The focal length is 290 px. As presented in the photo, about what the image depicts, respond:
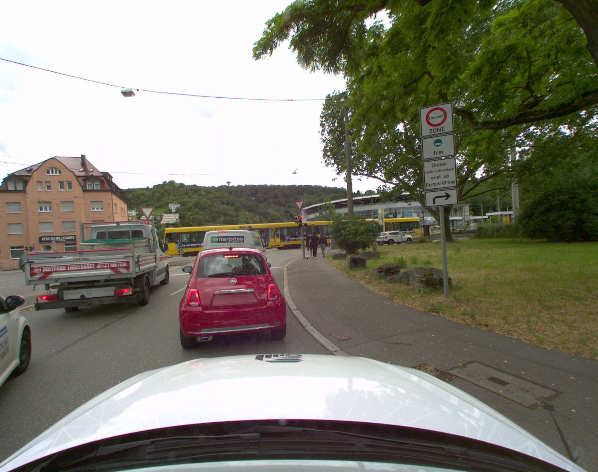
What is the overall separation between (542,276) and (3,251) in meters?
59.3

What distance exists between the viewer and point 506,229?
30.4m

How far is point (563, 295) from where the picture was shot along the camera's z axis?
5684 millimetres

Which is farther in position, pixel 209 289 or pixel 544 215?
pixel 544 215

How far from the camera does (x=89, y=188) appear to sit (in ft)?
145

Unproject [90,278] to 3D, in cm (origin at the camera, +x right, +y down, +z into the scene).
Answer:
(-456, 92, 584)

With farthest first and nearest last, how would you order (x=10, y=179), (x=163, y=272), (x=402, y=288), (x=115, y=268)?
(x=10, y=179) > (x=163, y=272) > (x=402, y=288) > (x=115, y=268)

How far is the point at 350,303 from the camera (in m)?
6.39

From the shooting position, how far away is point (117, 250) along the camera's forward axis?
769 cm

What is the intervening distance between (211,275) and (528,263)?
33.5 ft

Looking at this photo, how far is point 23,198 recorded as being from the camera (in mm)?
40339

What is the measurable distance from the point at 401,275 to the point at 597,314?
3.98 meters

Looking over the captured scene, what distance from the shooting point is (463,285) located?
7209 millimetres

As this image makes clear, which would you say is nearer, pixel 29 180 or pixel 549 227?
pixel 549 227

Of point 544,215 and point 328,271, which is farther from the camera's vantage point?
point 544,215

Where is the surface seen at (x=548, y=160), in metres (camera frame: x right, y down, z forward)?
(15.57, -4.68, 19.68)

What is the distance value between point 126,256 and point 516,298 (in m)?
9.22

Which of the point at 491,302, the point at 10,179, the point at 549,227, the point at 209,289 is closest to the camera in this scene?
the point at 209,289

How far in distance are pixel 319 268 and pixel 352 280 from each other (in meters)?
3.60

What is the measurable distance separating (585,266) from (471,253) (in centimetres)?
630

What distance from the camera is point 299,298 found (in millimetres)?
7310

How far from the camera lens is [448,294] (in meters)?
6.36

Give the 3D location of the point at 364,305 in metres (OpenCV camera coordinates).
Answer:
(1.35, 1.47, 6.20)
